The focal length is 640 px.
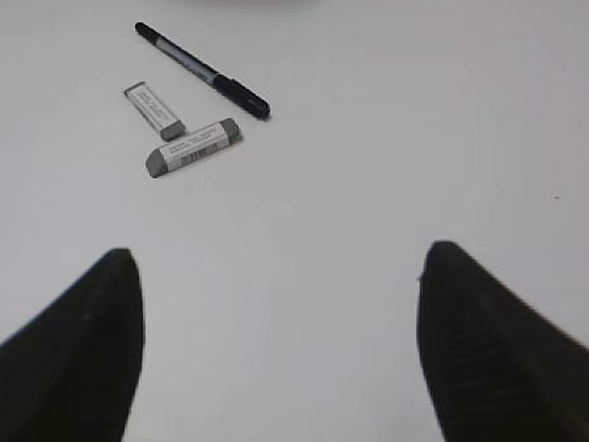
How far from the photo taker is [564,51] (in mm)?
471

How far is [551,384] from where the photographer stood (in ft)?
0.254

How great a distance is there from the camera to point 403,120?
17.28 inches

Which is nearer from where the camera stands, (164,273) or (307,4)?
(164,273)

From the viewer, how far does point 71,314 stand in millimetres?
94

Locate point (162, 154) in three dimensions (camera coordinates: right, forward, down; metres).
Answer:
(-0.086, 0.413, -0.043)

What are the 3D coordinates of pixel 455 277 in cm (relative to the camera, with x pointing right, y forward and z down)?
(2.6, 10.4, 0.9)

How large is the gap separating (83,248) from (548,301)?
271 millimetres

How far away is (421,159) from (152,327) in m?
0.198

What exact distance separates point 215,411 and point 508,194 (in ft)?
0.713

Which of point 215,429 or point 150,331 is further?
point 150,331

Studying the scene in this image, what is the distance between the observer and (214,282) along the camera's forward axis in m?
0.376

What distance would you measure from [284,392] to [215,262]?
0.085 m

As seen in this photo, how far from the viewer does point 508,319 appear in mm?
92

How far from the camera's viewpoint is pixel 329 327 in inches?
14.22

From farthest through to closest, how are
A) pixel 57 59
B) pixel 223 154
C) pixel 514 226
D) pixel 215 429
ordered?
pixel 57 59
pixel 223 154
pixel 514 226
pixel 215 429

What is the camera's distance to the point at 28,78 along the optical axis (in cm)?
46.6

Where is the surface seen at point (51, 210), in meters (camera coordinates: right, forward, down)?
(-0.152, 0.405, -0.007)

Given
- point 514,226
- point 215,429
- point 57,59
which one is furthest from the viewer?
point 57,59

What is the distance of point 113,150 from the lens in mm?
429

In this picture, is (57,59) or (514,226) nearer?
(514,226)

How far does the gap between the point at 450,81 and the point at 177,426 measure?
11.46 inches

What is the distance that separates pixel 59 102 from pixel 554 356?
16.95 inches
